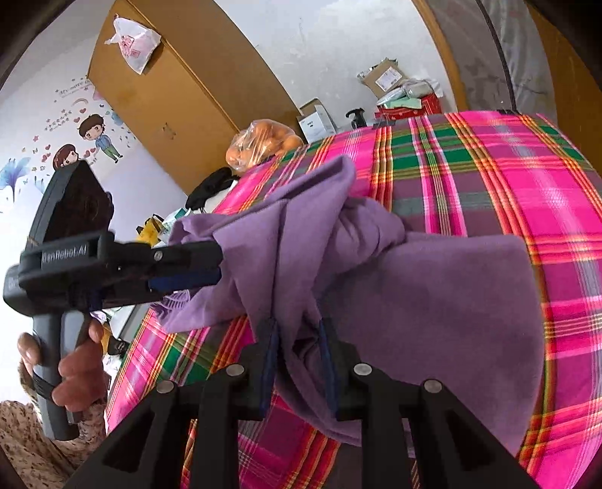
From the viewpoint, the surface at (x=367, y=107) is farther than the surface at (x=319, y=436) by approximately 1041mm.
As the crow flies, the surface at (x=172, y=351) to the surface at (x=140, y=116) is 1479mm.
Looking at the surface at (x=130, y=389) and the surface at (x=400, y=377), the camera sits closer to the surface at (x=400, y=377).
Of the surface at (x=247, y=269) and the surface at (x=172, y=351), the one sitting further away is the surface at (x=172, y=351).
